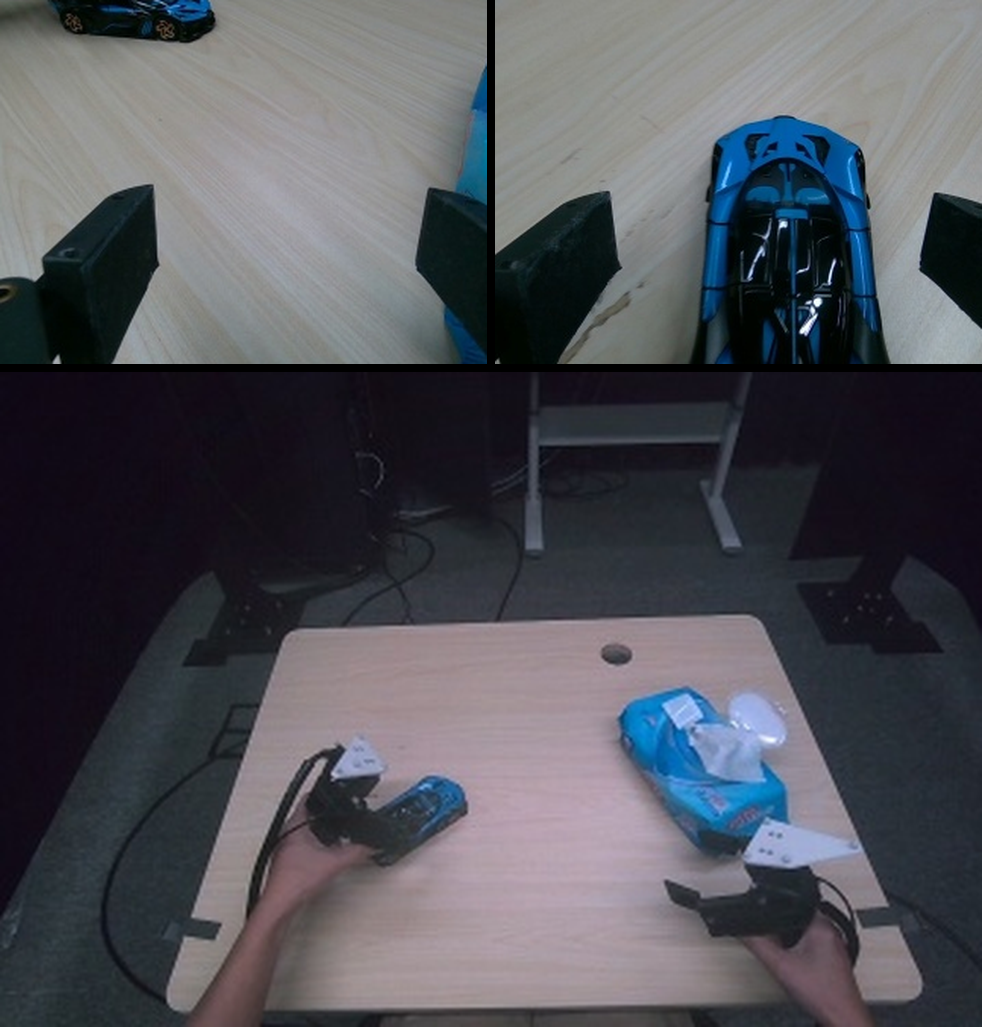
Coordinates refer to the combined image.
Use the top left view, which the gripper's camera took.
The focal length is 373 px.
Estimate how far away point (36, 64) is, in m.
0.310
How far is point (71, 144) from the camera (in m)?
0.236
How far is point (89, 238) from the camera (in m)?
0.069
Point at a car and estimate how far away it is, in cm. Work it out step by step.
Pixel: (132, 7)
Opposite edges: (48, 1), (214, 14)
Size in the image = √((214 − 48)² + (14 − 1)²) = 167 px
Real size ≈ 15.6 cm
Depth = focal length × real size / size in the image = 373 × 15.6 / 167 = 34.8 cm
